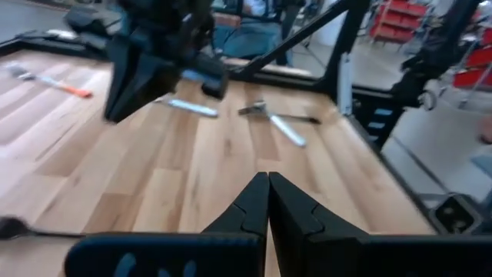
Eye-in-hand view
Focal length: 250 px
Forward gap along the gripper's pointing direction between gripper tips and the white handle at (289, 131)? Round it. 13 inches
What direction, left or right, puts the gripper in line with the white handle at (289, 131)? Right
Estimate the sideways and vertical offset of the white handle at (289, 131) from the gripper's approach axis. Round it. Right: 3 inches; down: 3 inches
